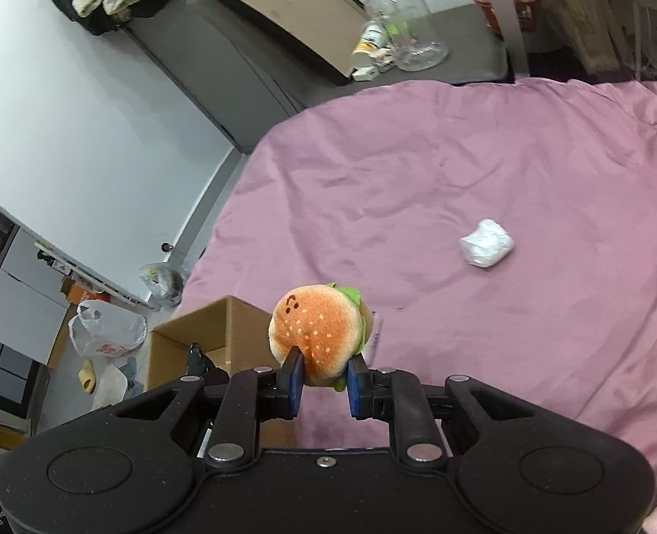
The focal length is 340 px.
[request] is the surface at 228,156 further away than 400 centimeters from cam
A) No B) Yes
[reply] A
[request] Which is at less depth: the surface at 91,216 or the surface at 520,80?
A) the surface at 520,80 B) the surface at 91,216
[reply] A
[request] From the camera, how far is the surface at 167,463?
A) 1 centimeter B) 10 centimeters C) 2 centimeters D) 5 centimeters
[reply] D
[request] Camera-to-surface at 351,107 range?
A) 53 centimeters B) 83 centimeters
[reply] A
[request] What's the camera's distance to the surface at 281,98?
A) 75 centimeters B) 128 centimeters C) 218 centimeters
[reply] B
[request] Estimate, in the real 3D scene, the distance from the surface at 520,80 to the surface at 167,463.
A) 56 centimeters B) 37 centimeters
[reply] A
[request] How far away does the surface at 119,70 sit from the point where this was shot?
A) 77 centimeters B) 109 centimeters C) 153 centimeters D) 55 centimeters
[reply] B
